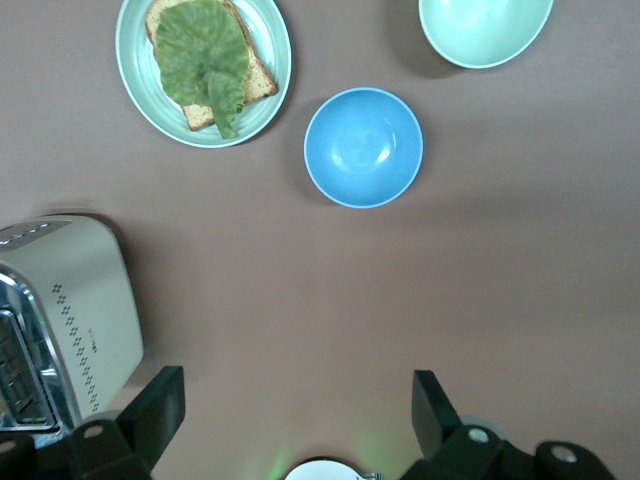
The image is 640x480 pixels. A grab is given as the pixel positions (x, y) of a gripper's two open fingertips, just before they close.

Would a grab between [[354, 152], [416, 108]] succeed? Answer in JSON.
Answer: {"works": true}

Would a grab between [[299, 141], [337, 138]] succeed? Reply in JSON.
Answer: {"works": true}

